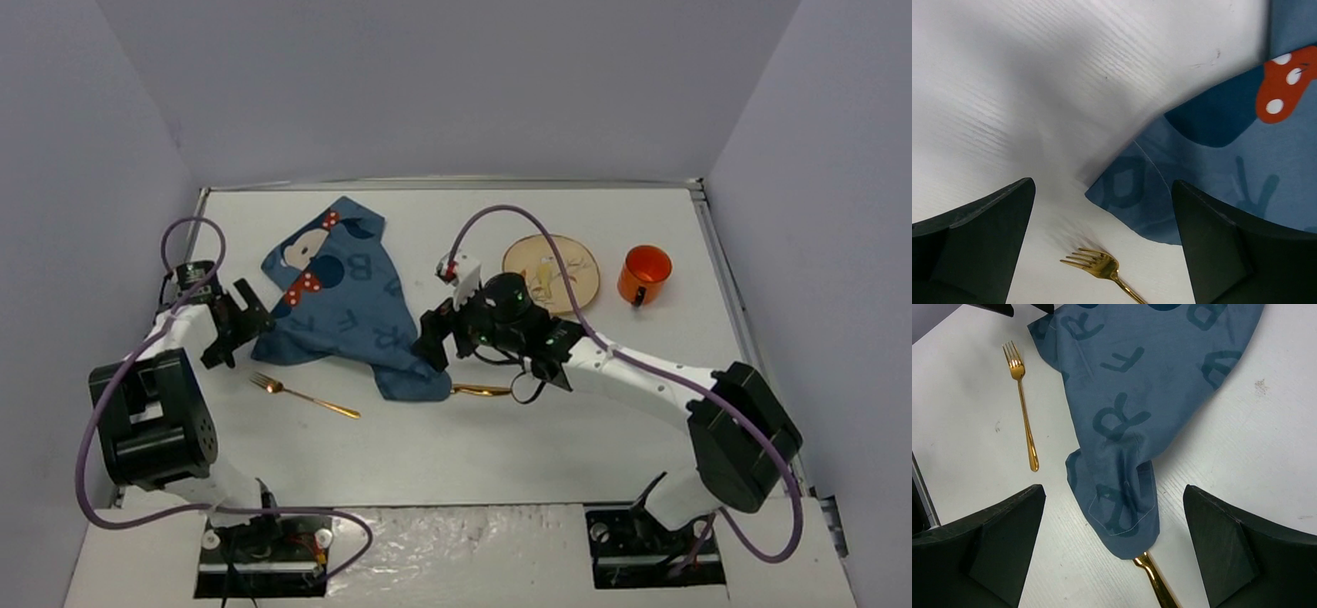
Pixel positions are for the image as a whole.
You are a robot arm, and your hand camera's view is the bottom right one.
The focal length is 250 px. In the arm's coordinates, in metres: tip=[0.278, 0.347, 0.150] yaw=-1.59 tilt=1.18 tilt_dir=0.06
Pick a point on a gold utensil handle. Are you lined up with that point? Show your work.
Gold utensil handle: at (1156, 582)
Spot straight below the gripper: (1135, 507)
Offset right in the picture ≈ 0.012 m
Offset up in the picture ≈ -0.074 m
Picture right, in the arm's axes = (cos(yaw), sin(yaw)) = (cos(-1.59), sin(-1.59)) = (-0.019, -1.000)
Picture up, in the arm's axes = (-sin(yaw), cos(yaw)) = (1.000, -0.019)
Move = offset right × picture right + offset up × picture up = 0.012 × (-0.019, -1.000) + (-0.074) × (1.000, -0.019) = (-0.074, -0.011) m
Target = tip + move = (0.278, 0.347) + (-0.074, -0.011) = (0.204, 0.336) m
Distance to move = √((-0.074)² + (-0.011)²) = 0.075 m
Lined up (within 0.02 m)? 0.075 ≥ 0.02, so no
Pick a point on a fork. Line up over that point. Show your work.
Fork: at (1023, 405)
Spot straight below the gripper: (1135, 507)
Offset right in the picture ≈ -0.166 m
Offset up in the picture ≈ 0.156 m
Picture right, in the arm's axes = (cos(yaw), sin(yaw)) = (cos(-1.59), sin(-1.59)) = (-0.019, -1.000)
Picture up, in the arm's axes = (-sin(yaw), cos(yaw)) = (1.000, -0.019)
Move = offset right × picture right + offset up × picture up = -0.166 × (-0.019, -1.000) + 0.156 × (1.000, -0.019) = (0.159, 0.163) m
Target = tip + move = (0.278, 0.347) + (0.159, 0.163) = (0.437, 0.510) m
Distance to move = √(0.159² + 0.163²) = 0.228 m
Already lined up (within 0.02 m)? 0.228 ≥ 0.02, so no
